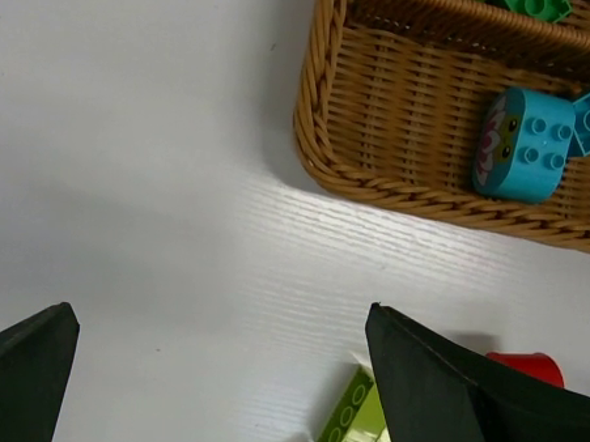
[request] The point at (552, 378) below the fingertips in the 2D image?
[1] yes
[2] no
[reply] 1
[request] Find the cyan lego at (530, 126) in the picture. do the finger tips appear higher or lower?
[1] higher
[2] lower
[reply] 2
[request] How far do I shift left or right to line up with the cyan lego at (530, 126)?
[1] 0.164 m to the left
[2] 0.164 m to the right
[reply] 2
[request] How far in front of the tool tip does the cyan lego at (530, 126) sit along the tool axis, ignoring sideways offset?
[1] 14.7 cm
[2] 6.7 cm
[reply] 1
